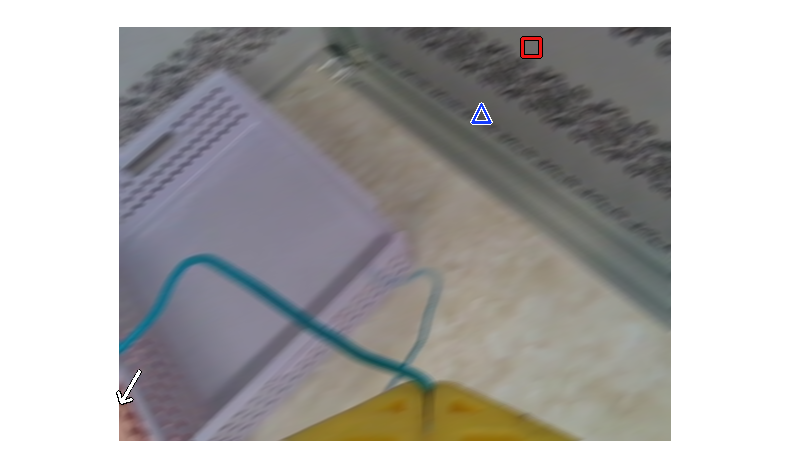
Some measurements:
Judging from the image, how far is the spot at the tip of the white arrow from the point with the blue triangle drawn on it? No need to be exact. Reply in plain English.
The straight-line distance between the spot at the tip of the white arrow and the point with the blue triangle drawn on it is 45 centimeters.
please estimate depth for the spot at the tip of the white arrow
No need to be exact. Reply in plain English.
The z-distance from the camera to the spot at the tip of the white arrow is 39 centimeters.
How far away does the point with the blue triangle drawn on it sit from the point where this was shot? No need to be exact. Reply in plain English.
The camera is separated from the point with the blue triangle drawn on it by 53 centimeters.
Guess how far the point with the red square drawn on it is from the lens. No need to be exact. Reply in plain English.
The point with the red square drawn on it is at a depth of 37 centimeters.
